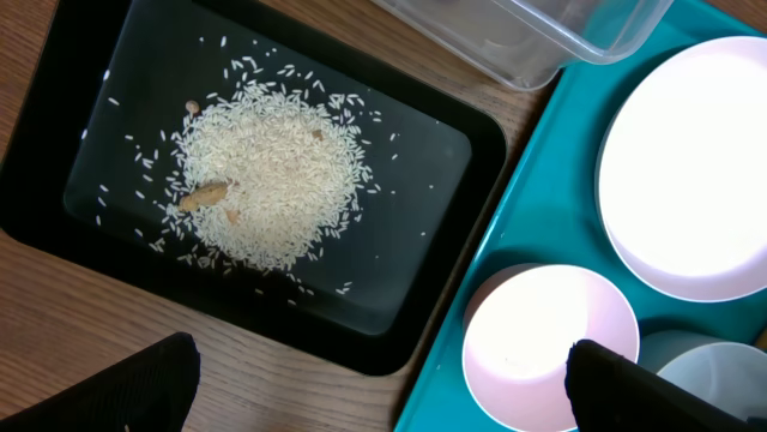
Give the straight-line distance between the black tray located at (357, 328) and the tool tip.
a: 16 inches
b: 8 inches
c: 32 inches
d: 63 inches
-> b
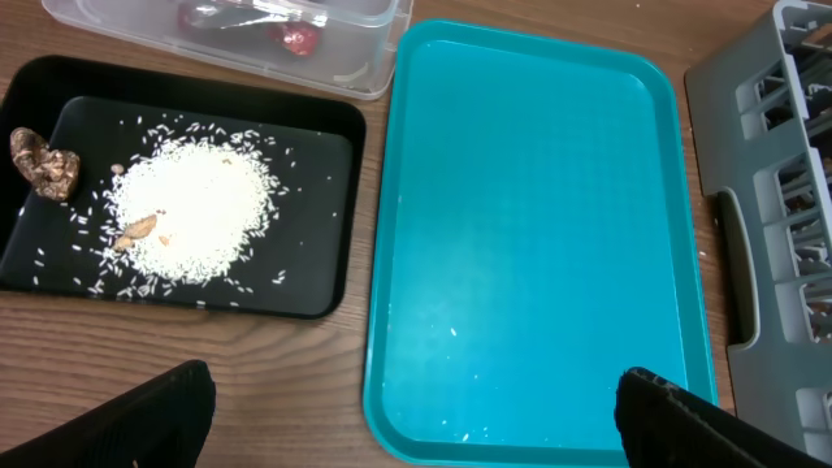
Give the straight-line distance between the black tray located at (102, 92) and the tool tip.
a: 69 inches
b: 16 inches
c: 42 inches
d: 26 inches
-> b
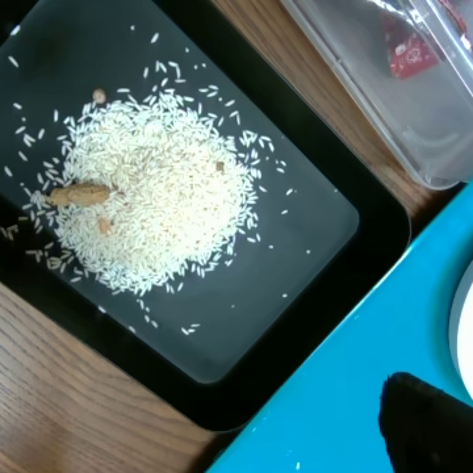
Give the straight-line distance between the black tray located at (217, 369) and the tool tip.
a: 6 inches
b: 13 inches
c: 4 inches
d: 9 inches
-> d
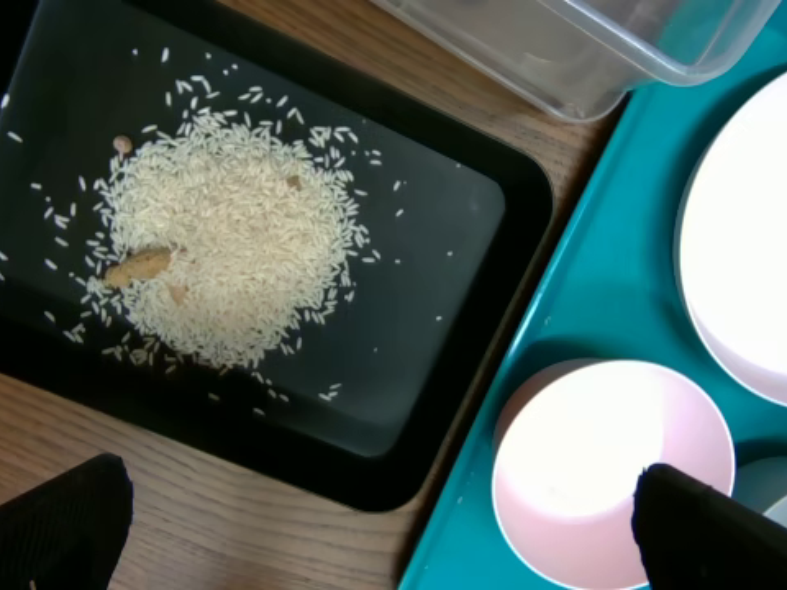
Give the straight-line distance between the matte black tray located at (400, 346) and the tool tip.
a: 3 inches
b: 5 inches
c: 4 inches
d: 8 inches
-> d
